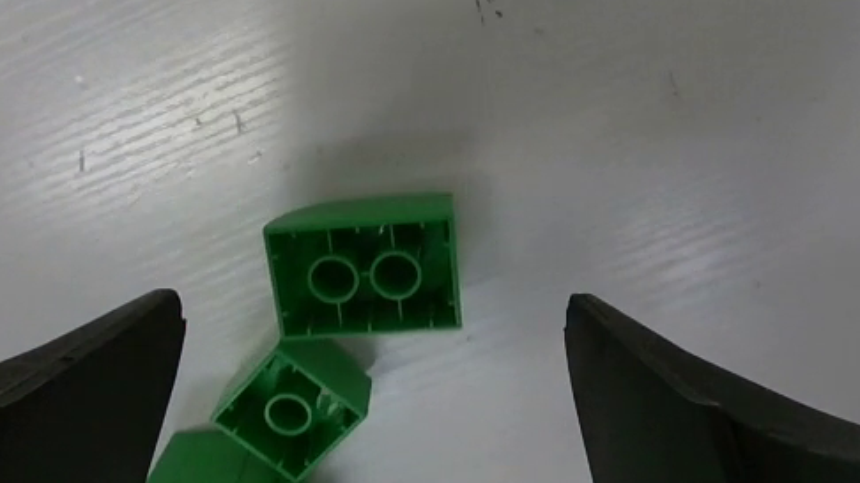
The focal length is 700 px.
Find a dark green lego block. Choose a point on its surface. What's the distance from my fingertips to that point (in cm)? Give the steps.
Where the fingertips would meet: pixel (370, 309), depth ≈ 14.9 cm
Dark green lego block: pixel (360, 268), depth ≈ 17.8 cm
Forward = object depth - fingertip depth = 17.8 - 14.9 = 2.9 cm
Right of the fingertips ≈ -0.4 cm
Down from the fingertips ≈ -0.7 cm
Distance = √(forward² + right² + down²) = √(2.9² + (-0.4)² + (-0.7)²) = 3.0 cm
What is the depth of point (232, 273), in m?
0.202
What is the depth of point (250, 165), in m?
0.191
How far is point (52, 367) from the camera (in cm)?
10.0
